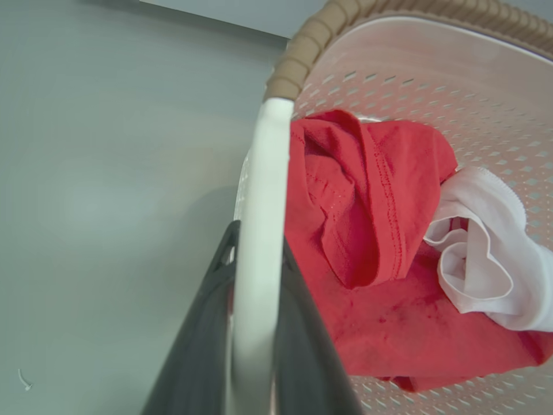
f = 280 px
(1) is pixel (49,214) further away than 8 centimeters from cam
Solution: Yes.
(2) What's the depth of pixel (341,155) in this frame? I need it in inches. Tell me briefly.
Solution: In this image, the depth of pixel (341,155) is roughly 7.0 inches.
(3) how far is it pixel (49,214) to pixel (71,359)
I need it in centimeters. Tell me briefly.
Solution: Going straight from pixel (49,214) to pixel (71,359) covers 11.1 centimeters.
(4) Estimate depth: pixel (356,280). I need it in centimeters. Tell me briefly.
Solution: Relative to the camera, pixel (356,280) sits at a depth of 18.3 centimeters.
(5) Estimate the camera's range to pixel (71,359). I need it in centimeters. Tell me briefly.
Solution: In this image, the depth of pixel (71,359) is roughly 18.8 centimeters.
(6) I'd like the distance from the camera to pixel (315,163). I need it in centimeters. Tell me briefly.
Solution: The range from the camera to pixel (315,163) is 17.0 centimeters.
